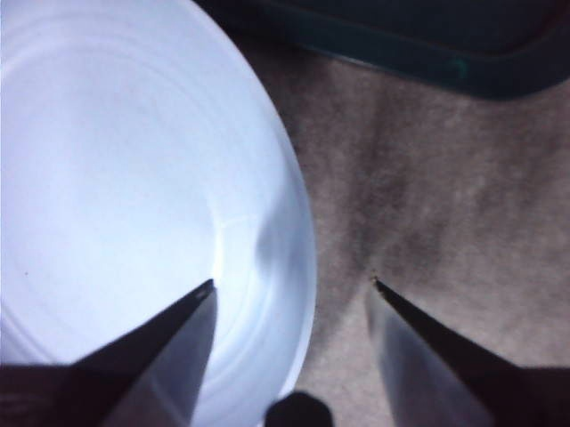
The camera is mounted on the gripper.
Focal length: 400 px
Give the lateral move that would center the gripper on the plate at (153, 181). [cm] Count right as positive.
-5.3
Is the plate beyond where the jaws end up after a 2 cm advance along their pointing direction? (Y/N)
Y
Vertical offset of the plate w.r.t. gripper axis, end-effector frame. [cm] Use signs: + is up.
2.8
